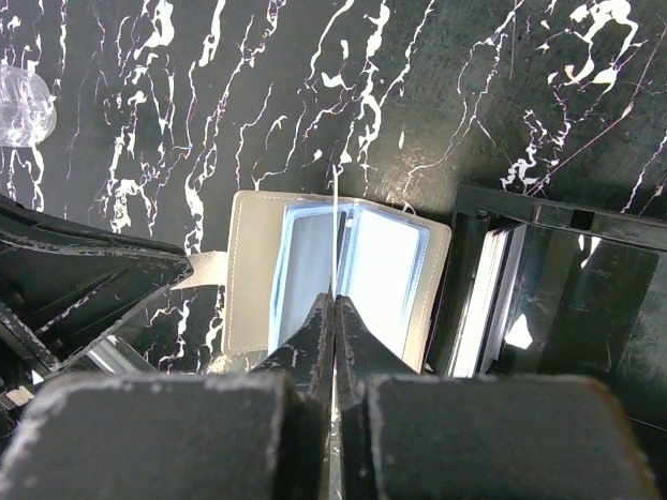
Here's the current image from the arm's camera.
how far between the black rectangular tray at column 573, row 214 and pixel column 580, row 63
10.5 cm
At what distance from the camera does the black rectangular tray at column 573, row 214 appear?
15.1 cm
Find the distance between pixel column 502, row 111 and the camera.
22.7 cm
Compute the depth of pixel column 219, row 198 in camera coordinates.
33.2 cm
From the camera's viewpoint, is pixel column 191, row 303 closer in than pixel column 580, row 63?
no
